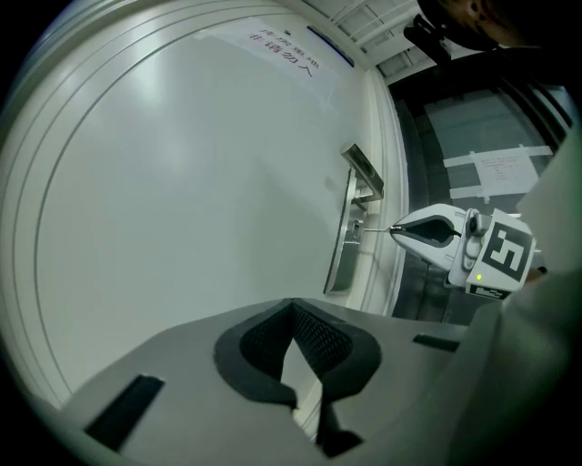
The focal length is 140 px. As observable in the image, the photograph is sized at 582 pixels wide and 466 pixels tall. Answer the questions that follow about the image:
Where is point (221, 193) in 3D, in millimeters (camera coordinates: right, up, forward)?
(-78, 43, 140)

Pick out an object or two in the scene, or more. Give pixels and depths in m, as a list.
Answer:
- key [375, 230]: 0.271 m

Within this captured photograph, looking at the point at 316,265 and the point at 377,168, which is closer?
the point at 316,265

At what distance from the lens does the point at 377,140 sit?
0.329m

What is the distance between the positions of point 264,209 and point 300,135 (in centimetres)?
14.4

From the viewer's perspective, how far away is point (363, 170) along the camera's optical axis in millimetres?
187

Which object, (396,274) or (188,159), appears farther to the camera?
(396,274)

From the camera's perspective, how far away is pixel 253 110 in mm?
154

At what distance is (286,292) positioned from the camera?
184mm

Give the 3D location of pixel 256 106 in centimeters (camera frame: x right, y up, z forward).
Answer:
(-5.1, 18.6, 15.6)

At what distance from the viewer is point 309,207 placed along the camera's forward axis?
0.206 meters

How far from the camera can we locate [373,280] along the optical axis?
259 mm

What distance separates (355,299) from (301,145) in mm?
308

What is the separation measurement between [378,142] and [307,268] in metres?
0.417

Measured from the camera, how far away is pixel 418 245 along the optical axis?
152mm

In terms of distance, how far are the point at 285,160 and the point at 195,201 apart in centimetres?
12.9

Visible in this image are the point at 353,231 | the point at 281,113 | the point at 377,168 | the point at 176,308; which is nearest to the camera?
the point at 176,308

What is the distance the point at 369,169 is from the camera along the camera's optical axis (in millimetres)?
186
